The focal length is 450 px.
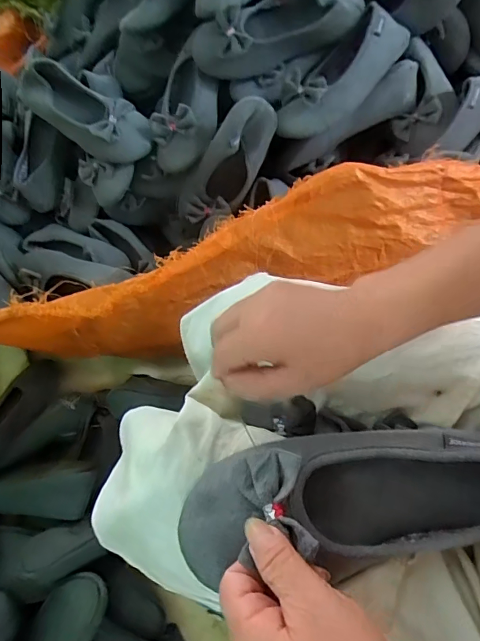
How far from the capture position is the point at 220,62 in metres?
0.679

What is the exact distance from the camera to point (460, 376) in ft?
1.203

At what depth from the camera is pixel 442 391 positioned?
1.218 feet

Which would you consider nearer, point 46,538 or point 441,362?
point 441,362

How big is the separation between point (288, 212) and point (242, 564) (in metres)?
0.434

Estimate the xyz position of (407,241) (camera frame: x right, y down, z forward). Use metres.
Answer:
(0.226, -0.108, 0.608)

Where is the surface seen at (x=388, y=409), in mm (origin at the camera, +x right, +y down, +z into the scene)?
(127, 76, 385)

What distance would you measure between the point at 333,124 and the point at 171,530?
0.582 metres

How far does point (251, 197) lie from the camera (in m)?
0.747

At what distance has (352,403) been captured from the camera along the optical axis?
393mm

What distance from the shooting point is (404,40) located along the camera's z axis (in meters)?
0.696

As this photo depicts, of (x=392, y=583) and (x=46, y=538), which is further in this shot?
(x=46, y=538)

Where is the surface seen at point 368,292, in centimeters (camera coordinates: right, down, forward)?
(9.0, -2.0, 31.4)

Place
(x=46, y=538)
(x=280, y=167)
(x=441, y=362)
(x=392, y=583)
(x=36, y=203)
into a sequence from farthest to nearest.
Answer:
1. (x=36, y=203)
2. (x=280, y=167)
3. (x=46, y=538)
4. (x=441, y=362)
5. (x=392, y=583)

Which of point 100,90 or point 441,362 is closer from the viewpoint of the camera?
point 441,362

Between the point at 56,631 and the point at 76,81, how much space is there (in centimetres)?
82.7

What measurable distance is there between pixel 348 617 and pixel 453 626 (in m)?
0.133

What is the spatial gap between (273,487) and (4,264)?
0.716 meters

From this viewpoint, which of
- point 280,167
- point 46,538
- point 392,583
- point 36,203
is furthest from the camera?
point 36,203

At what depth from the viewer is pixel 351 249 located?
618 mm

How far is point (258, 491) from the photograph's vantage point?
0.288 metres

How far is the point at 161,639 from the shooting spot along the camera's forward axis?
2.138 ft

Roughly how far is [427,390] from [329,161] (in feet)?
1.607
